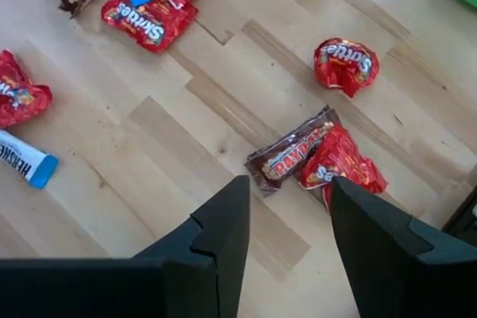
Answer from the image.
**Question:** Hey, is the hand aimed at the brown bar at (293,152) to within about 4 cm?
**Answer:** no

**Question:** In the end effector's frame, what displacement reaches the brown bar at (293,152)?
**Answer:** 1.3 cm right, then 5.7 cm down, then 17.2 cm forward

